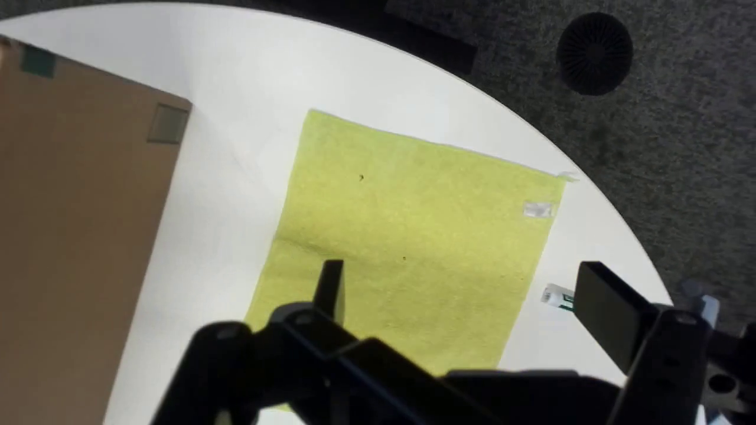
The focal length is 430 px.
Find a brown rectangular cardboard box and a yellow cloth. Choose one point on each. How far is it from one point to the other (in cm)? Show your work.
Brown rectangular cardboard box: at (93, 126), depth ≈ 31.7 cm
Yellow cloth: at (403, 205), depth ≈ 51.0 cm
Offset across the image ≈ 24.3 cm
Depth offset = 51.0 - 31.7 = 19.3 cm
Distance = √(offset across the image² + depth offset²) = √(24.3² + 19.3²) = 31.0 cm
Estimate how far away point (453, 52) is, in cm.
118.2
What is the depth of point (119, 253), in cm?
42.1
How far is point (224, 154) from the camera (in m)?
0.482
